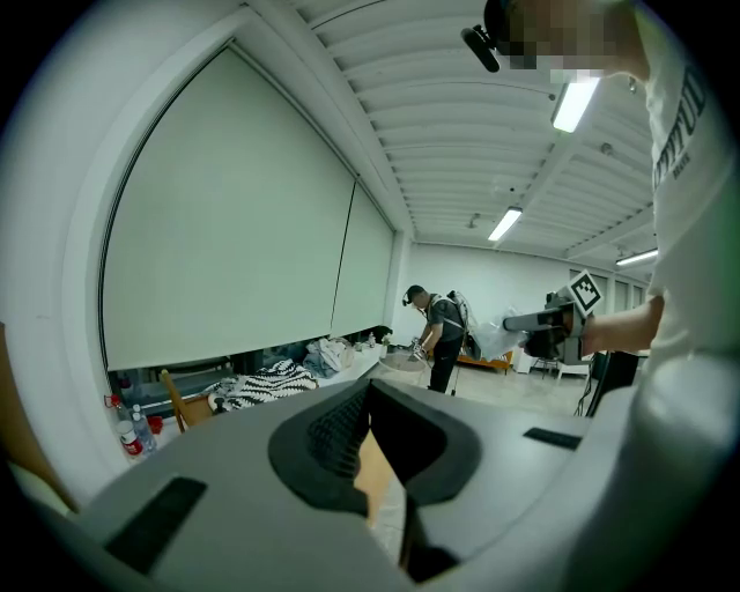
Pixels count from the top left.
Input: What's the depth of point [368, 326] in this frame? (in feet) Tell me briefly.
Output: About 9.3 ft from the camera.
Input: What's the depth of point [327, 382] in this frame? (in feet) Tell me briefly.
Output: About 5.0 ft from the camera.
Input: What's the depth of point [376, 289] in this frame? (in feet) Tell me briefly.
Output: About 9.7 ft from the camera.
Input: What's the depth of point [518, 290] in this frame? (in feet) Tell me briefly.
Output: About 11.0 ft from the camera.
